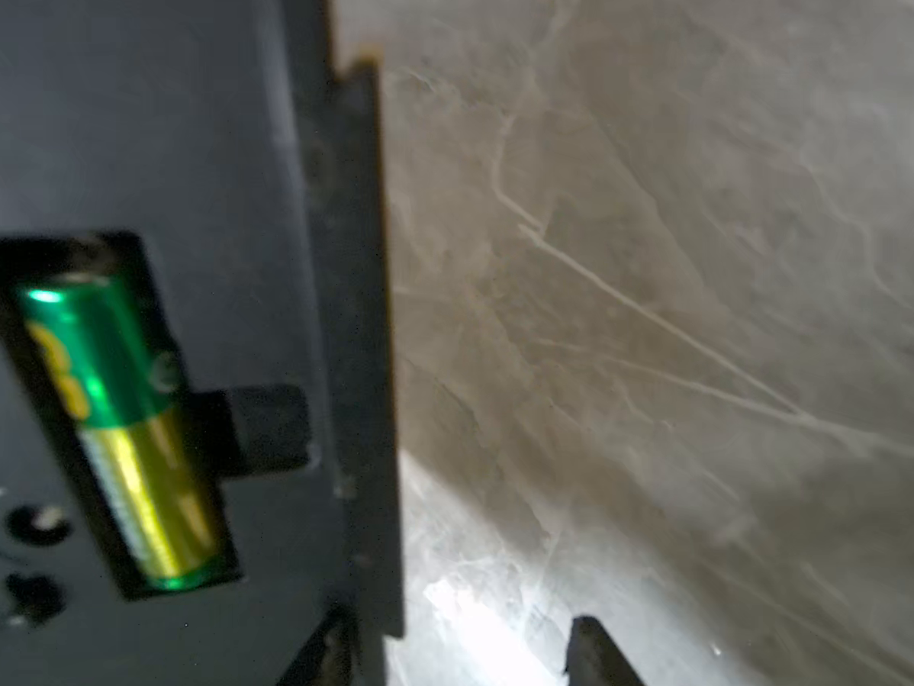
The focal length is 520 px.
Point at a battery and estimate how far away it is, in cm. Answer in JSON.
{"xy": [119, 380], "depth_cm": 6.0}
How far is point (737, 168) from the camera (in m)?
0.124
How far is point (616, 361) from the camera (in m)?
0.134
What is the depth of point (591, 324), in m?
0.139
